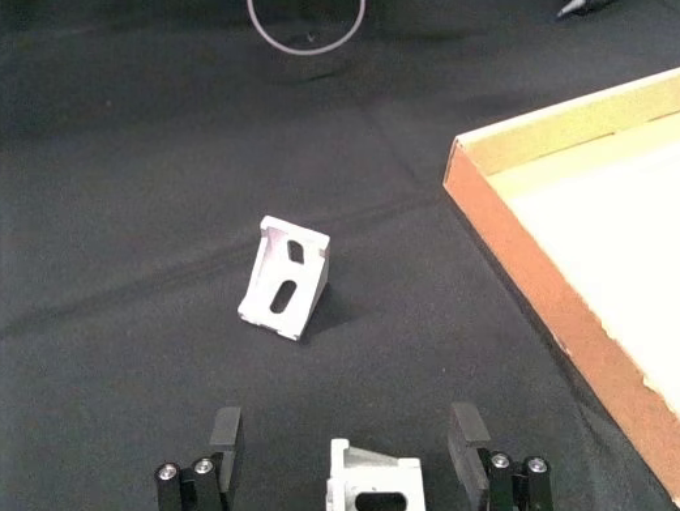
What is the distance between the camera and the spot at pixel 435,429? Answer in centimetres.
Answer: 24.2
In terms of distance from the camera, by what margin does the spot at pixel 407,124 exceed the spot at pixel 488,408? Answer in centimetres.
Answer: 10.7
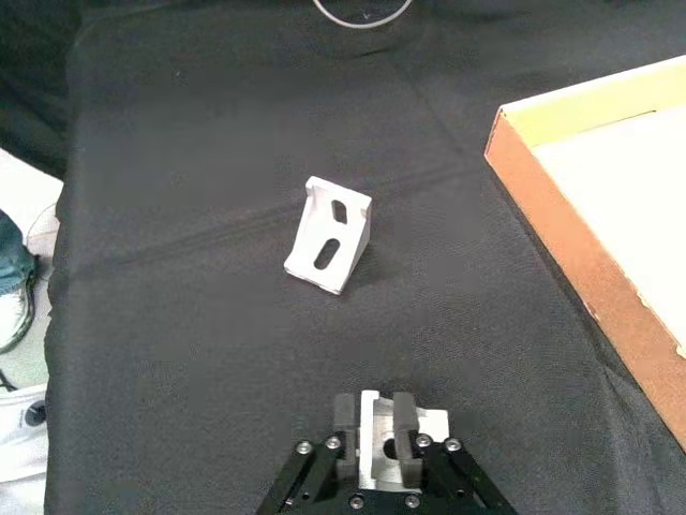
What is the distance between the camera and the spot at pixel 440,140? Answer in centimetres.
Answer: 28.7
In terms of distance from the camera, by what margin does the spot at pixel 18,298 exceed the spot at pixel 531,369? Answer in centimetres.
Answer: 82.4
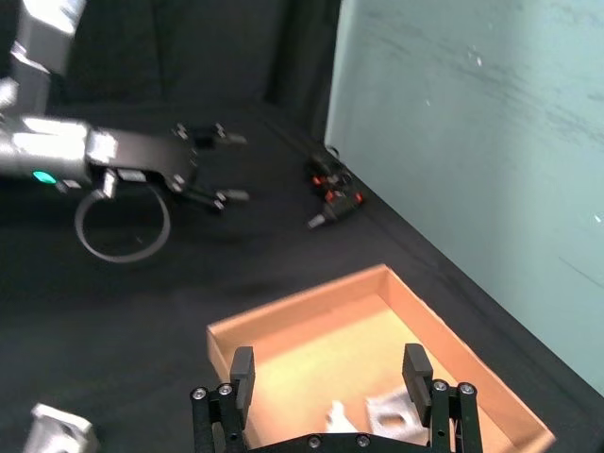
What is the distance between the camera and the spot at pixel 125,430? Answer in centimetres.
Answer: 27.3
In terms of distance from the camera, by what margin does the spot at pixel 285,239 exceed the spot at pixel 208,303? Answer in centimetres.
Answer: 9.9
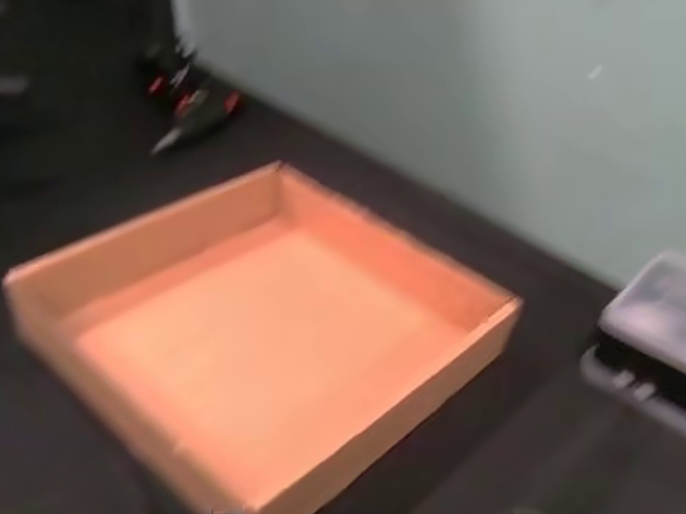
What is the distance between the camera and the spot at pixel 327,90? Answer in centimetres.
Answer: 100.9
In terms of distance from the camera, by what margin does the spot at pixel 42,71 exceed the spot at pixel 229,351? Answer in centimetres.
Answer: 28.7
